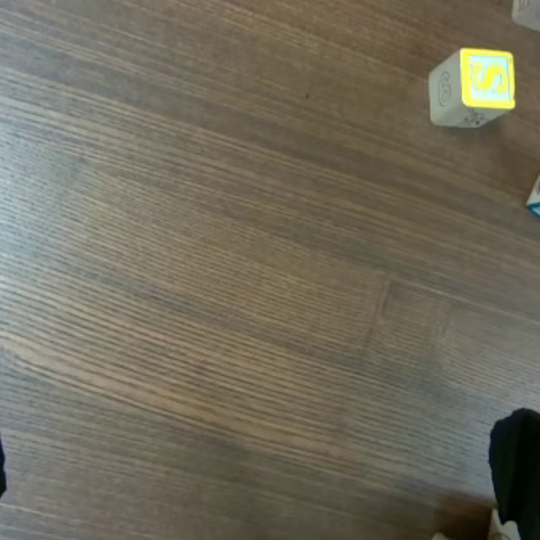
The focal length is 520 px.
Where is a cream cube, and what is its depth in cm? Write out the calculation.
Location: (472, 78)
Edges: (429, 87), (513, 87)
Size in pixels = 513 − 429 = 84 px
Real size ≈ 4.1 cm
Depth = focal length × real size / size in pixels = 520 × 4.1 / 84 = 25.4 cm
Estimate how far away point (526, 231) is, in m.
0.29
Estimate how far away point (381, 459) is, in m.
0.26
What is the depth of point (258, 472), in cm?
24.6
